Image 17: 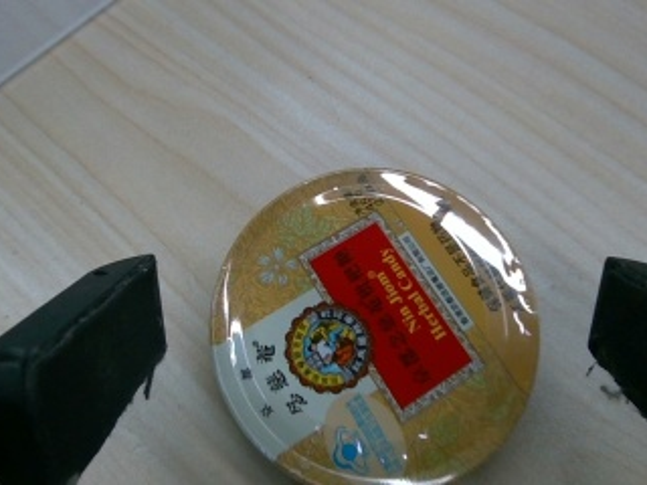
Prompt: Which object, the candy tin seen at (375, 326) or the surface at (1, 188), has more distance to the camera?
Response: The surface at (1, 188)

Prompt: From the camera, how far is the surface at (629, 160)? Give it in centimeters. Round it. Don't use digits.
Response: Thirteen centimetres

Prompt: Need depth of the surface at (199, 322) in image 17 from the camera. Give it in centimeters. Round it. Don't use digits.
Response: Twelve centimetres

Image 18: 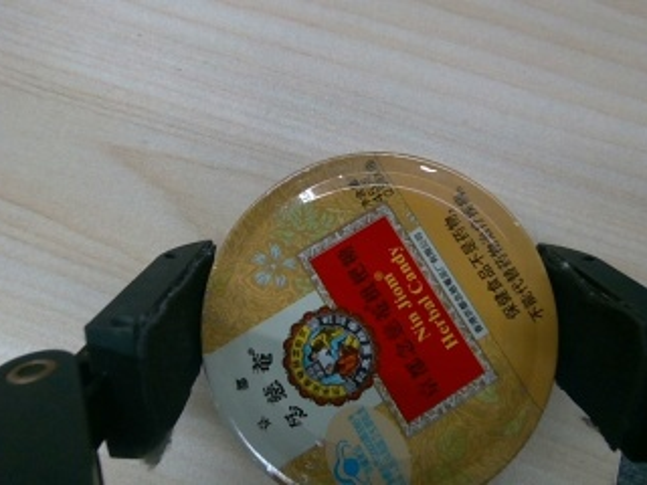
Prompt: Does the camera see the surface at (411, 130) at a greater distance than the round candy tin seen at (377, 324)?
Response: Yes

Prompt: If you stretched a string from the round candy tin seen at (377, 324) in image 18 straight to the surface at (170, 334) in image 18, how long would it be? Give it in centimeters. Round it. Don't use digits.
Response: Three centimetres

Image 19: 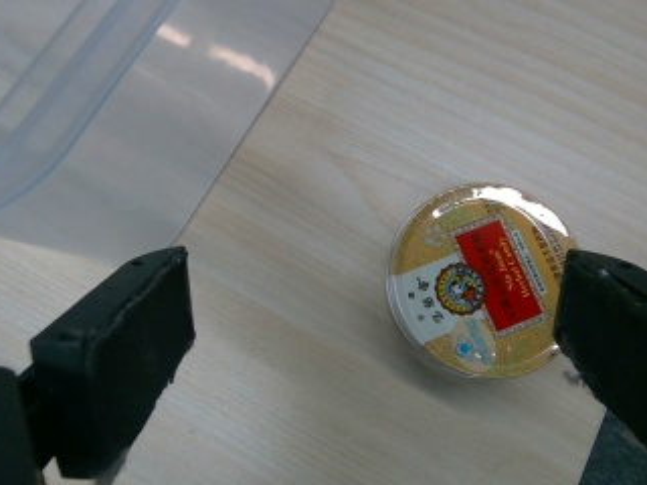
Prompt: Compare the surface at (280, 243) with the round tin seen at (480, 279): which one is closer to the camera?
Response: The round tin seen at (480, 279)

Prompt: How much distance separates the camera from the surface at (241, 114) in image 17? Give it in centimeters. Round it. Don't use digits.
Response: Fourteen centimetres

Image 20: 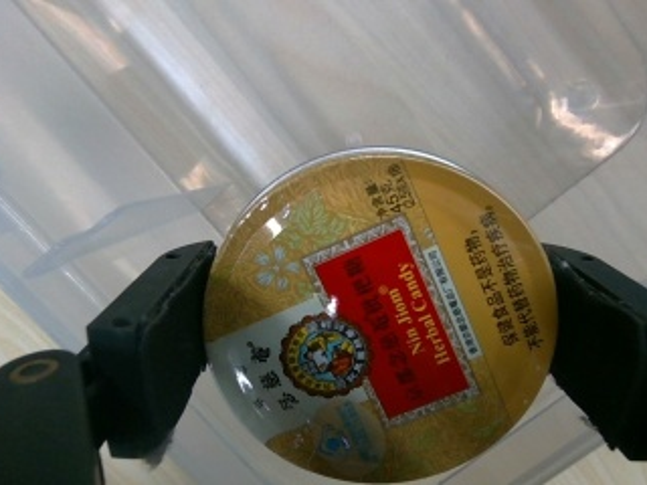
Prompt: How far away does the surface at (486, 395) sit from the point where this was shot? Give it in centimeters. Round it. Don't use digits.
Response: Eight centimetres

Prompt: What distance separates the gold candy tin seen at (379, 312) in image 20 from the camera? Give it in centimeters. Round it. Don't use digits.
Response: Seven centimetres

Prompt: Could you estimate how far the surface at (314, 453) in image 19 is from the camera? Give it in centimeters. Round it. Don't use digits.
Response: Seventeen centimetres

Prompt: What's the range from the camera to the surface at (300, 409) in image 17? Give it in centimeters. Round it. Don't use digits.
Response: Nine centimetres

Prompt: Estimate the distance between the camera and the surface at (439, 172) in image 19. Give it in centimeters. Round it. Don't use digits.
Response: Nineteen centimetres

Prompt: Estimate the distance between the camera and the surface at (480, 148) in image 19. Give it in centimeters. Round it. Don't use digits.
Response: Nineteen centimetres

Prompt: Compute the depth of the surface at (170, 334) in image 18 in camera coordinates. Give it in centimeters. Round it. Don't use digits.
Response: Seven centimetres

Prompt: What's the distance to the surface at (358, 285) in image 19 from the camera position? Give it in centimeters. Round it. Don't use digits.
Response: Eighteen centimetres

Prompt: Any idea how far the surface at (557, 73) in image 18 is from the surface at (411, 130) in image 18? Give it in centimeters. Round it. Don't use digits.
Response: Five centimetres

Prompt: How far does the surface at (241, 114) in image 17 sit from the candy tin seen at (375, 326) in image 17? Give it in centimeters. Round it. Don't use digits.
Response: Eight centimetres

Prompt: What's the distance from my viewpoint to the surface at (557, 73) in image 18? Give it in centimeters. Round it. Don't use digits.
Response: Twelve centimetres

